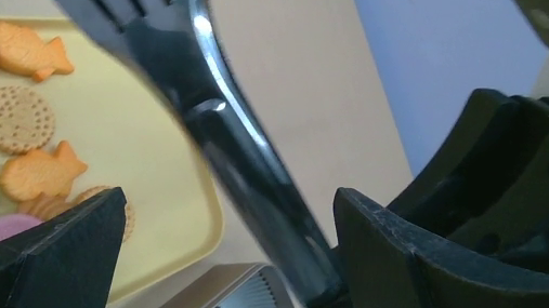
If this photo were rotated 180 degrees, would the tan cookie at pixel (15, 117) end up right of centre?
yes

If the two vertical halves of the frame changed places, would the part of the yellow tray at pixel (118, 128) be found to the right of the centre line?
yes

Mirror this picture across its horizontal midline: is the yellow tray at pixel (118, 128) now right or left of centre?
left

